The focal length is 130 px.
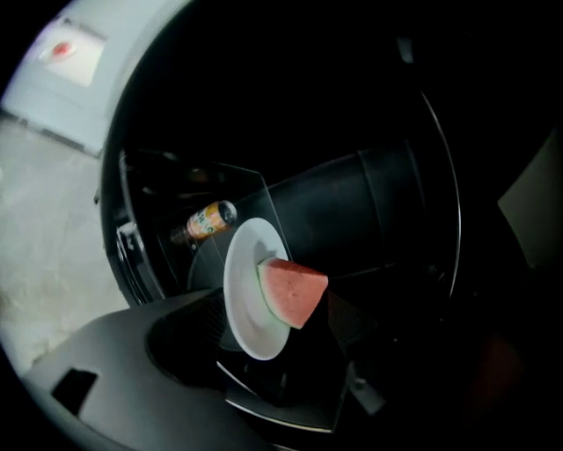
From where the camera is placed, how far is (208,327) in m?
0.06

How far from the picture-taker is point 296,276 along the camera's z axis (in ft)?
0.37

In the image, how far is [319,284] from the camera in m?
0.11

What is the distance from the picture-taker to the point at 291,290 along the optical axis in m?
0.11

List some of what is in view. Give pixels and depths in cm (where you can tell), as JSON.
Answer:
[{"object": "orange-labelled bottle", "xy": [207, 220], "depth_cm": 25.9}, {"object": "glass shelf", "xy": [289, 412]}, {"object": "red watermelon wedge", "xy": [295, 288], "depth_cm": 11.4}, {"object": "plate", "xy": [246, 299]}]

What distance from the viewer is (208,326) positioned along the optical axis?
0.06 metres

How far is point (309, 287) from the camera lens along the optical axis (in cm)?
11.4
